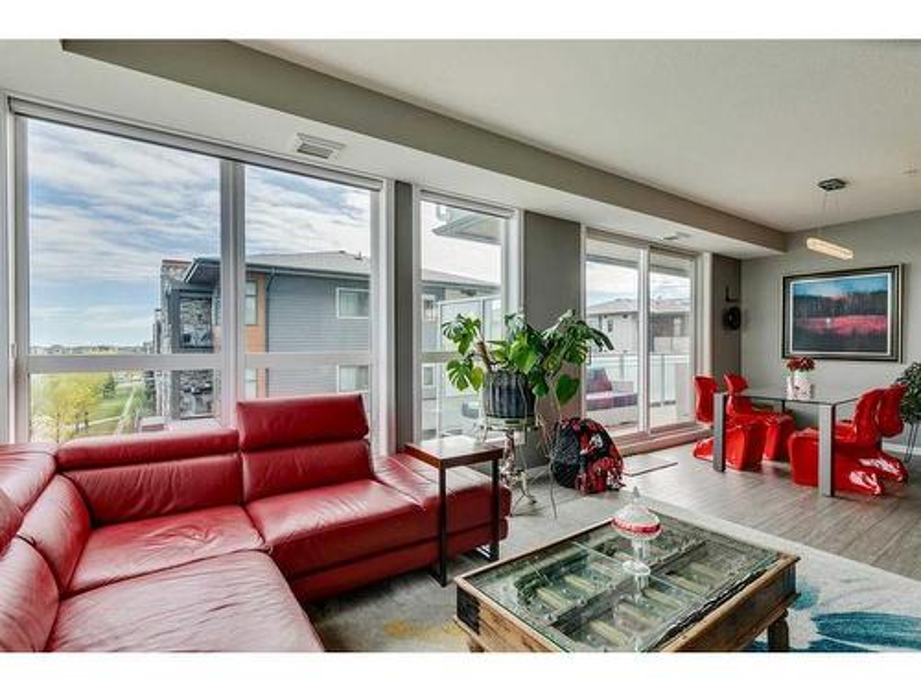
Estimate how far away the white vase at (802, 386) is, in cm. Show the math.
Opposite edges: (802, 370), (802, 398)
Physical size ≈ 24.4 cm
Size in pixels = 398 - 370 = 28 px
Focal length ≈ 450 px
Distance = focal length * physical size / size in pixels = 450 * 24.4 / 28 = 392.1 cm
